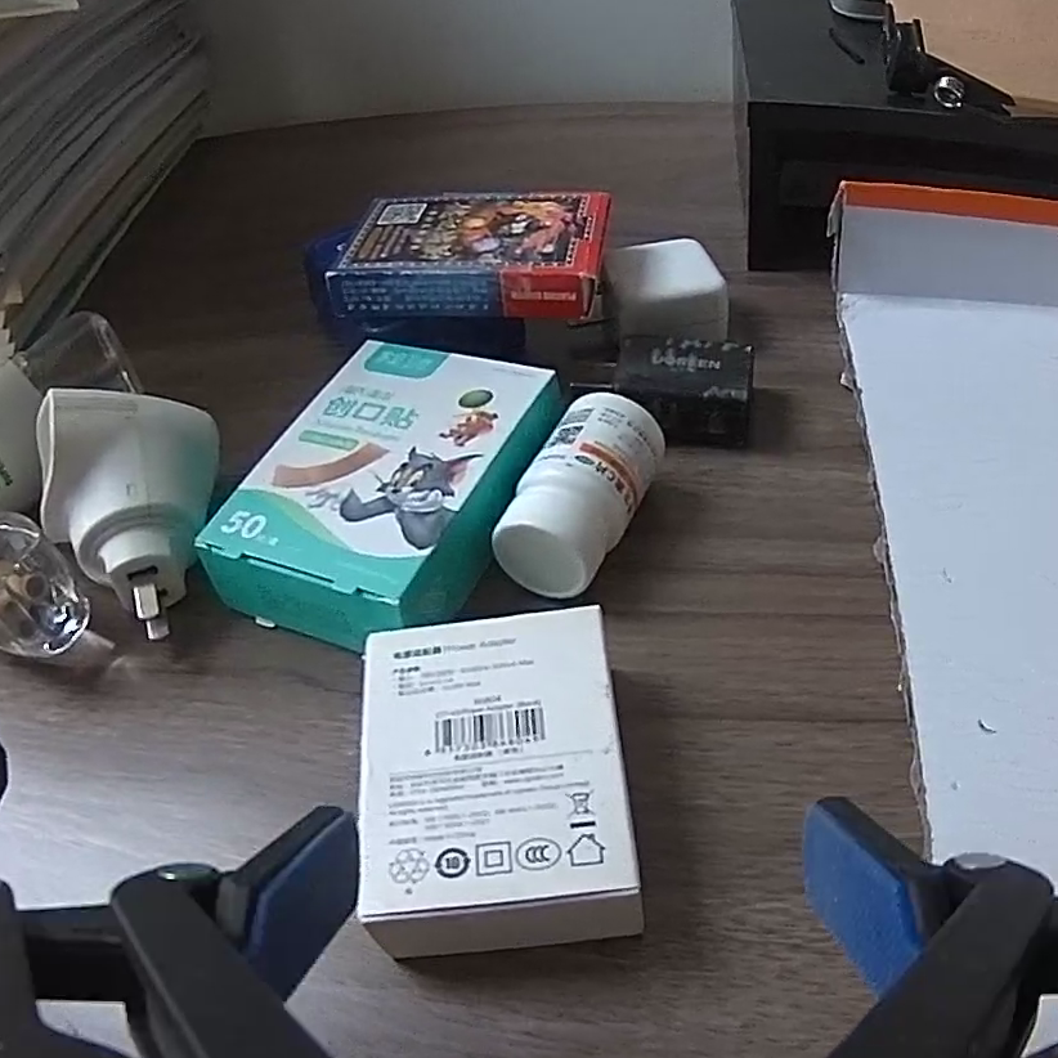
To tow the black block at (x=690, y=389) closer to the centre of the photo, which side of it should the rope be tied to, right or left?
=> left
Scanning the photo bottom row first and moving up, which gets encountered later, the white pill bottle at (x=582, y=511) or the white cube at (x=666, y=291)?
=> the white cube
